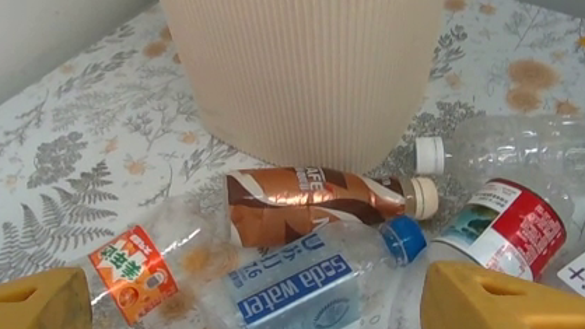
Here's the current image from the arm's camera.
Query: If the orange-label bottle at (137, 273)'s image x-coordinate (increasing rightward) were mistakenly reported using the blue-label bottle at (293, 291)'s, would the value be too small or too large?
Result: Too large.
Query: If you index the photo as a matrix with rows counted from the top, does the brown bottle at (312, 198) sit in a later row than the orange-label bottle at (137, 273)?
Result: No.
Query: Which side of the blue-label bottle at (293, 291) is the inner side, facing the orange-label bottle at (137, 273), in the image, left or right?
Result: Left.
